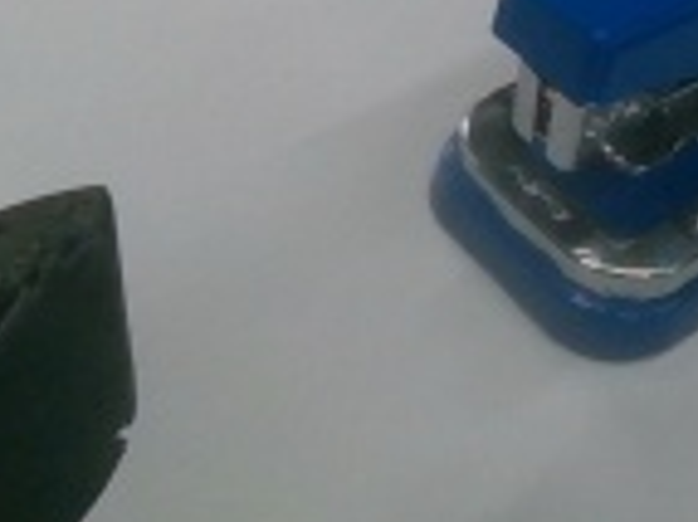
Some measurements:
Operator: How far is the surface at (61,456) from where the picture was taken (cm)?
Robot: 8.5 centimeters
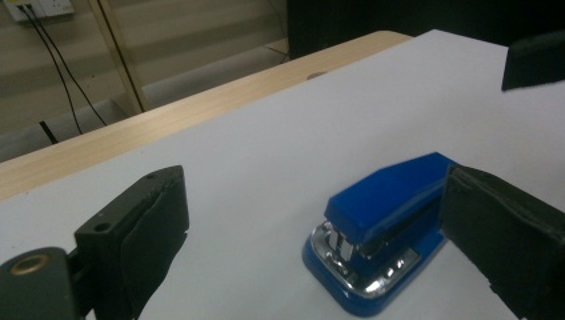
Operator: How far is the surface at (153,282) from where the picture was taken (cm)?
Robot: 6.6 centimeters
